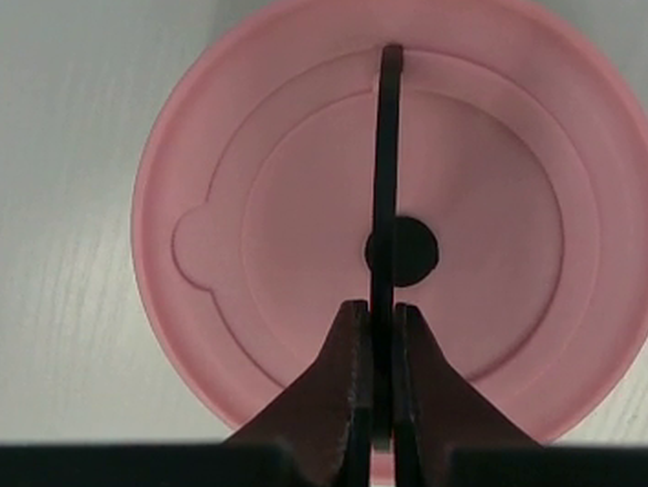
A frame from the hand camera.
Between the point at (86, 271) and the point at (431, 22), the more distant from the lens is the point at (86, 271).
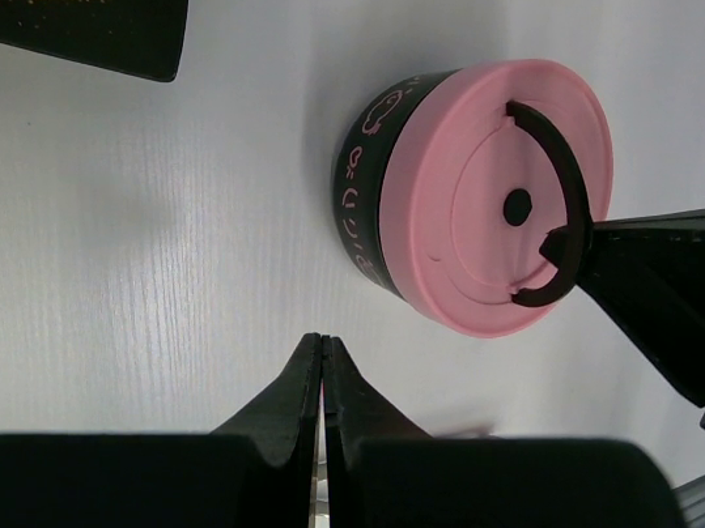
Between the point at (318, 25) and the point at (582, 408), the more distant from the lens is the point at (582, 408).
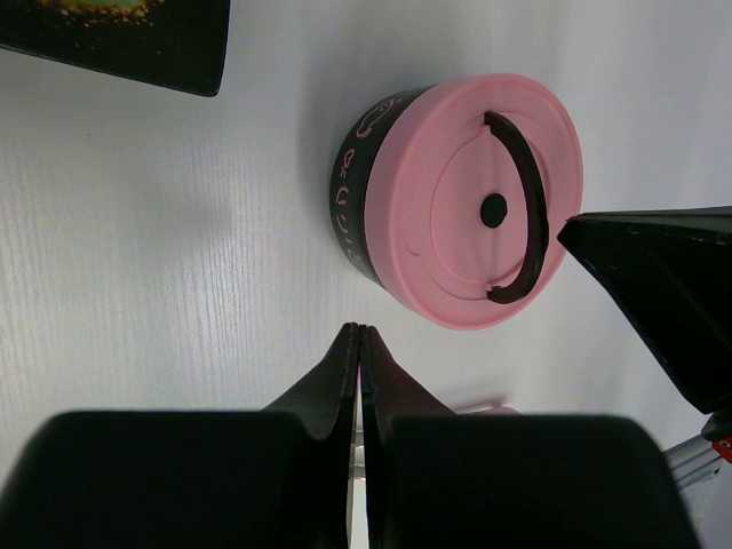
Between the point at (438, 65) and the point at (277, 70), the more distant from the lens is the point at (438, 65).
